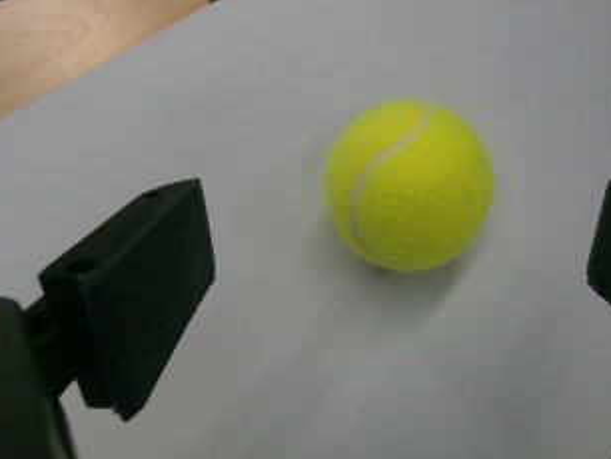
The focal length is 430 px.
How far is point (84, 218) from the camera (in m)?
0.189
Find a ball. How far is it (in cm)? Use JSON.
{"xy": [410, 188], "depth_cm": 14.4}
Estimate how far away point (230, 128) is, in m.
0.215
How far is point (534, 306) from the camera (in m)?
0.193
